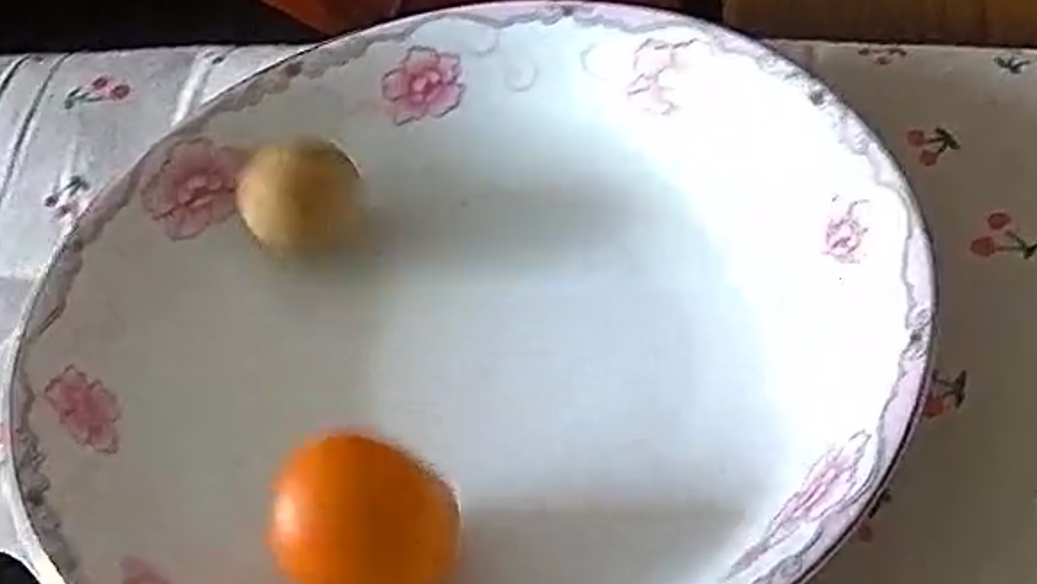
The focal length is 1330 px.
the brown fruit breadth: 1.1 inches.
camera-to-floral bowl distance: 9.6 inches.
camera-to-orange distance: 8.4 inches.
